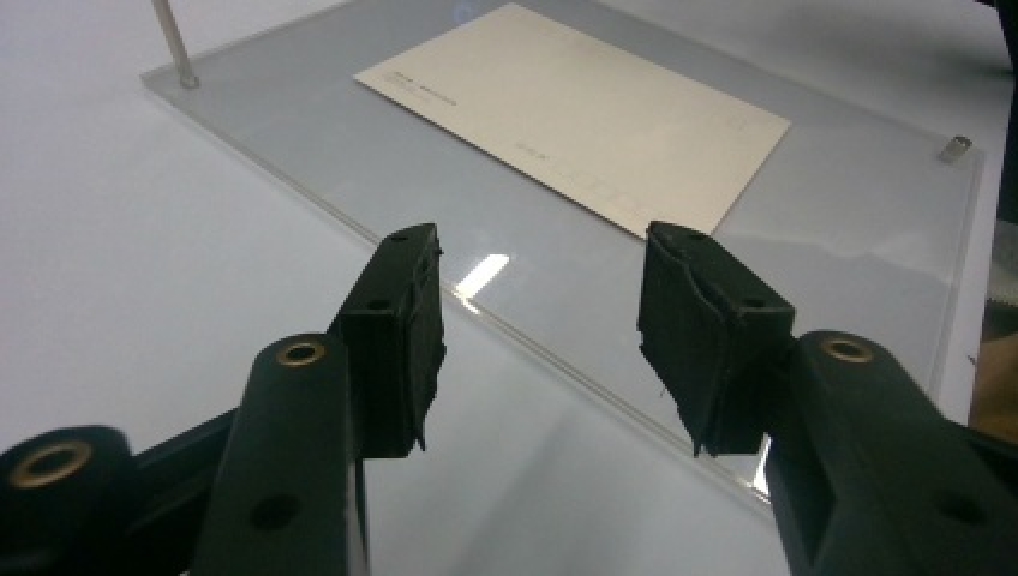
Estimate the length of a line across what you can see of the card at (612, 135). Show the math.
Actual span ~ 19.0 cm
Edges: (410, 48), (743, 191)
Apparent span = sqrt((743 - 410)**2 + (191 - 48)**2) = 362 px
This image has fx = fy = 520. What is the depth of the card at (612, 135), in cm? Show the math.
Distance from the camera = focal length * actual span / apparent span = 520 * 19.0 / 362 = 27.3 cm
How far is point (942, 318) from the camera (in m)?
0.197
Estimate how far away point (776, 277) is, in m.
0.202
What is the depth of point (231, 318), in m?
0.165
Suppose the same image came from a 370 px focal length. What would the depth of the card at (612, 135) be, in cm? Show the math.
Distance from the camera = focal length * actual span / apparent span = 370 * 19.0 / 362 = 19.4 cm
